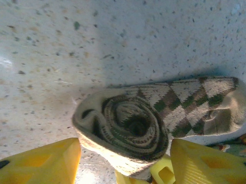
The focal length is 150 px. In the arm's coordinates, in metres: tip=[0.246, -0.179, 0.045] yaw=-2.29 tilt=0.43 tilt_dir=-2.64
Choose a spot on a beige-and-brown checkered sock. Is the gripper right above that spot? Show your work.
Beige-and-brown checkered sock: at (130, 122)
Going straight down, the gripper lands at: (107, 110)
Error right in the picture ~ 0.008 m
Error up in the picture ~ 0.011 m, ignoring height (the point only appears below the landing spot because of the viewpoint)
Picture right, in the arm's axes = (cos(yaw), sin(yaw)) = (cos(-2.29), sin(-2.29)) = (-0.659, -0.752)
Picture up, in the arm's axes = (-sin(yaw), cos(yaw)) = (0.752, -0.659)
Move = error right * picture right + error up * picture up = 0.008 * (-0.659, -0.752) + 0.011 * (0.752, -0.659) = (0.003, -0.013) m
New position = tip + move = (0.246, -0.179) + (0.003, -0.013) = (0.249, -0.192) m
Length of the move = sqrt(0.003**2 + (-0.013)**2) = 0.013 m
Lined up (within 0.02 m)? 0.013 < 0.02, so yes
